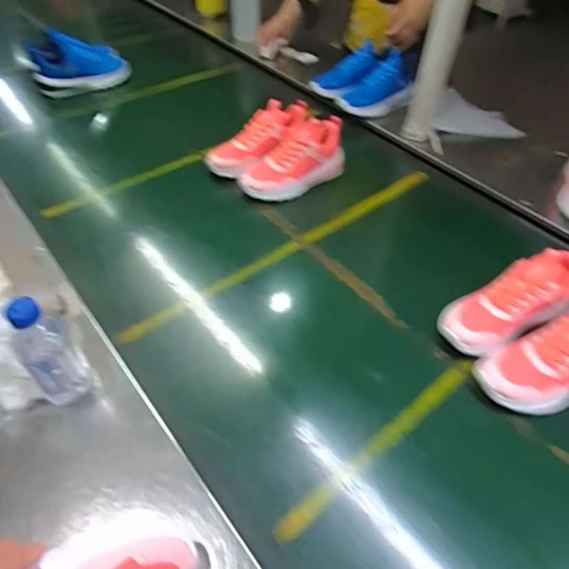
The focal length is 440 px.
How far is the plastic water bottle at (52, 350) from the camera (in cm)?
52.0
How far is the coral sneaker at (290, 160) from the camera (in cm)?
91.0
